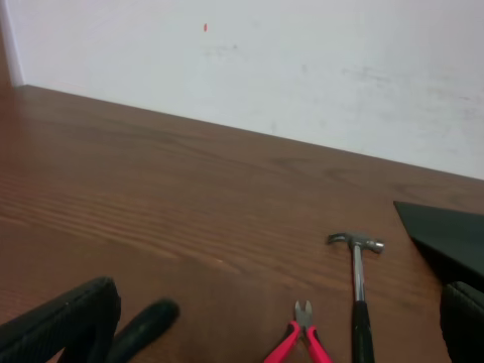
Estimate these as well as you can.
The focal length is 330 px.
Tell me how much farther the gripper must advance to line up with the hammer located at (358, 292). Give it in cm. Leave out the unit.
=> 16.9
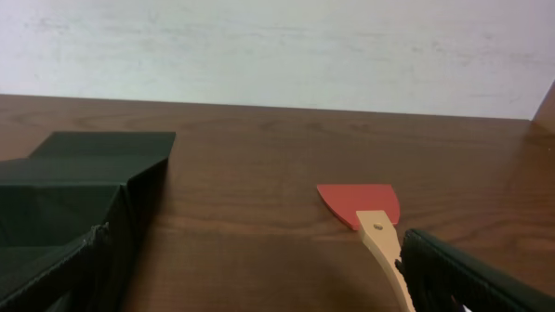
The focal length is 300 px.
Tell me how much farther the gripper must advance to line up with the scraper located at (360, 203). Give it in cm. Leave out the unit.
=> 21.9
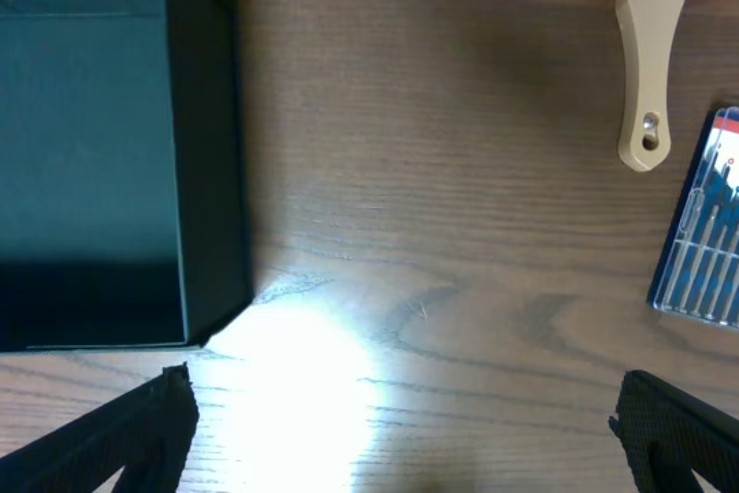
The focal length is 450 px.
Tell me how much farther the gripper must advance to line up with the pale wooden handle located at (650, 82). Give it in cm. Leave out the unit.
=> 20.3
